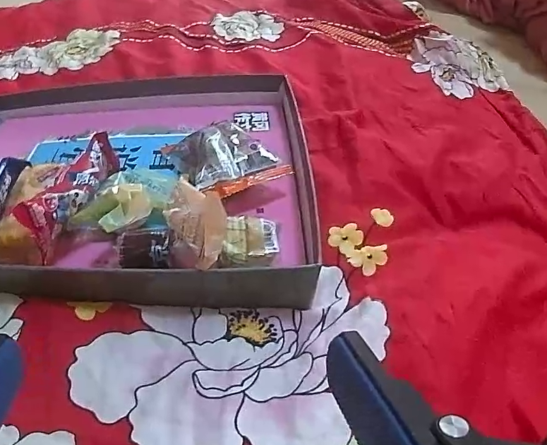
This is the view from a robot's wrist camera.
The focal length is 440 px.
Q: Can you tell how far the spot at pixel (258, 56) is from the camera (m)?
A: 0.453 m
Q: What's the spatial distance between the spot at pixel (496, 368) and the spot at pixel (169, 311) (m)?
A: 0.188 m
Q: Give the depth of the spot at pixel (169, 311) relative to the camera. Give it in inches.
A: 9.1 in
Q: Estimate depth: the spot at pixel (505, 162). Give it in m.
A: 0.345 m
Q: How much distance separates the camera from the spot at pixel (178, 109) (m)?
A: 0.385 m
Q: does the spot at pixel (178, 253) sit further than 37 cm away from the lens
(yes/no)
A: No
